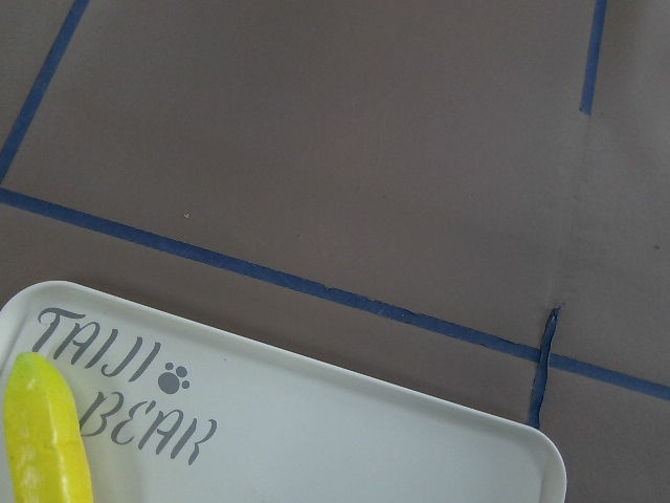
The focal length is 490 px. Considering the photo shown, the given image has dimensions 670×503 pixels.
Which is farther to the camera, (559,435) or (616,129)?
(616,129)

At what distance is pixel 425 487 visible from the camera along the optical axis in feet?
1.054

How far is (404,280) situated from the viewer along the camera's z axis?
0.352m

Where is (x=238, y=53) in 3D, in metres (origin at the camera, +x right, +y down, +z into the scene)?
(-0.074, -0.153, 0.372)

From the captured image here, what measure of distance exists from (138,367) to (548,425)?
0.928ft

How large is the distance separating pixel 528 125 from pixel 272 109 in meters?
0.205

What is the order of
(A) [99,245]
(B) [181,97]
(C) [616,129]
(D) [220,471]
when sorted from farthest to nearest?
(C) [616,129] > (B) [181,97] > (A) [99,245] > (D) [220,471]

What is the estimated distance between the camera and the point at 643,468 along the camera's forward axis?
0.347 metres

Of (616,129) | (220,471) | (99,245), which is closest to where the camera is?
(220,471)

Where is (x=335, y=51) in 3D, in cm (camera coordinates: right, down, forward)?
(0.0, -15.9, 38.4)

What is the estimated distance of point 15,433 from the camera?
270 millimetres

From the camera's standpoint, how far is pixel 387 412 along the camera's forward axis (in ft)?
1.078

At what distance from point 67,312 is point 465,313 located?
270 millimetres

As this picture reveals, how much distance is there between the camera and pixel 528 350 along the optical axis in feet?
1.161

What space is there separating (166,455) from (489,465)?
212 mm

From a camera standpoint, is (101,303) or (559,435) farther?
(559,435)

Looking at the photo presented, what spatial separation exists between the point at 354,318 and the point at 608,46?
1.076 feet

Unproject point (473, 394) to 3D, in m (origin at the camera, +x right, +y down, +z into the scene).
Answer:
(0.097, 0.098, 0.341)

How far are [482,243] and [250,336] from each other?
183mm

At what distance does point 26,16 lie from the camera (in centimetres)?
35.5

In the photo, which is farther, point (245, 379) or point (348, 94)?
point (348, 94)

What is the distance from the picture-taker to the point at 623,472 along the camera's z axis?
34.5 cm

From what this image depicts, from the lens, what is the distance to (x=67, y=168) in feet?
1.102
